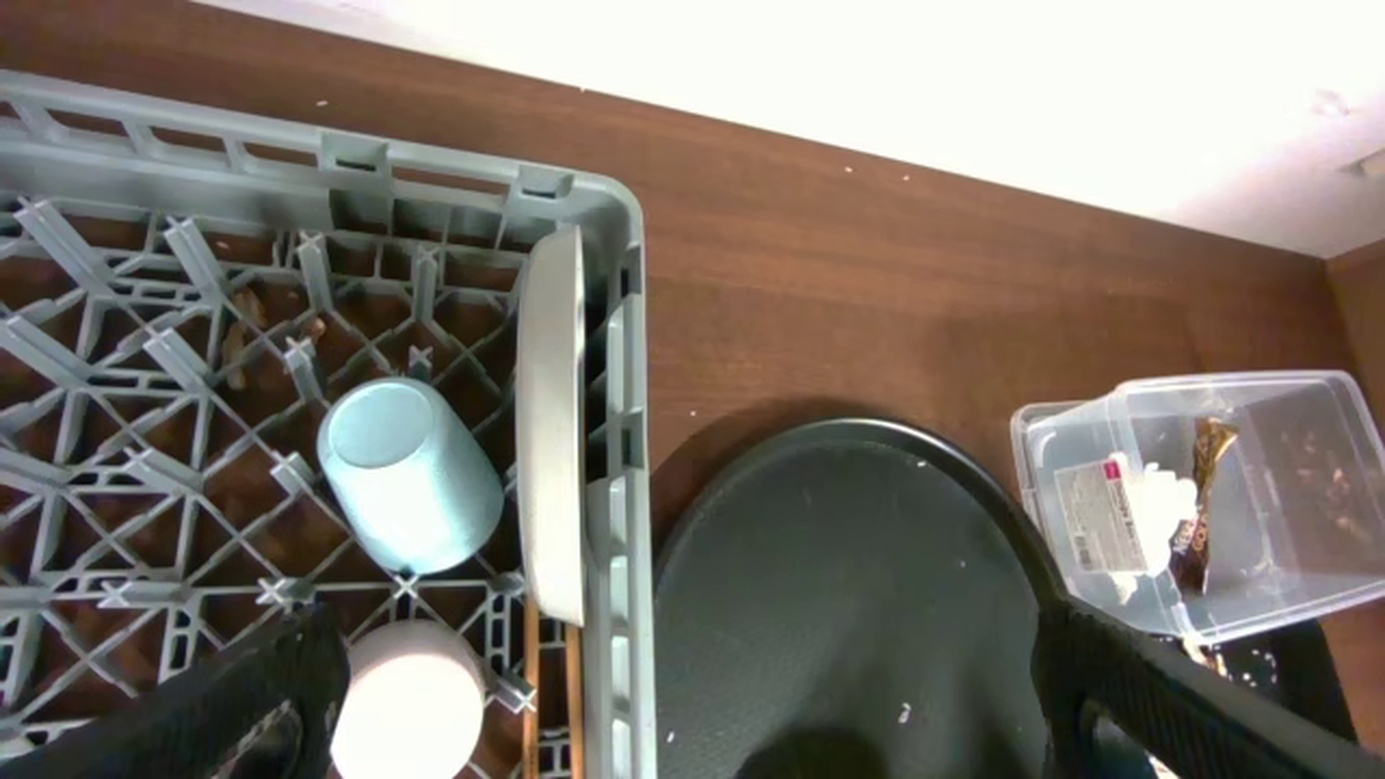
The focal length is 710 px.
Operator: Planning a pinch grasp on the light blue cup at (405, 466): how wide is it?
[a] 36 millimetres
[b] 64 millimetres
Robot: [b]
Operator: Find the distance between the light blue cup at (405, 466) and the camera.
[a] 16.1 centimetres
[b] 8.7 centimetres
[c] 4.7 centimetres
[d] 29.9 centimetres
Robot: [d]
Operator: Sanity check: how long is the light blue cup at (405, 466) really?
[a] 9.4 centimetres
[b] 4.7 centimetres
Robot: [a]
